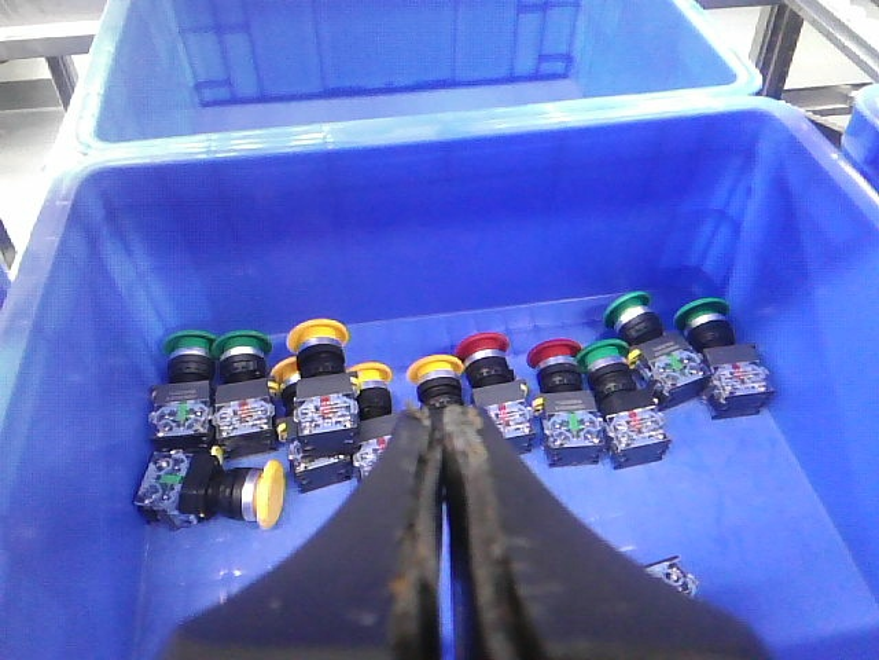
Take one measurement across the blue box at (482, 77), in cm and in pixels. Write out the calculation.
True size ≈ 42.8 cm
Opposite edges: (85, 77), (758, 77)
Size in pixels = 758 − 85 = 673 px
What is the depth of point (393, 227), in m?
0.429
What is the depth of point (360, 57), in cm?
68.3
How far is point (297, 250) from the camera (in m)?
0.430
